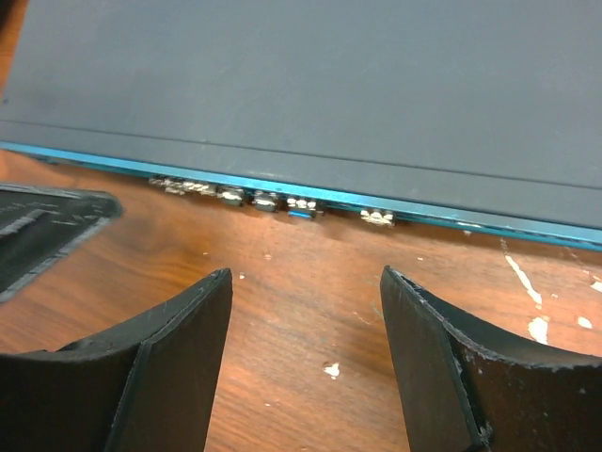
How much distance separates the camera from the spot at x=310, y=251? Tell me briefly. Estimated at 0.224 meters.
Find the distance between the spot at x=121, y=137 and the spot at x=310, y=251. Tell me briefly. Straight line: 0.138 meters.
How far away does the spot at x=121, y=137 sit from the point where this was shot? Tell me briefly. Estimated at 0.229 meters.
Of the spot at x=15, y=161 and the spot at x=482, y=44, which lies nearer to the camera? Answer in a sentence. I'd say the spot at x=482, y=44.
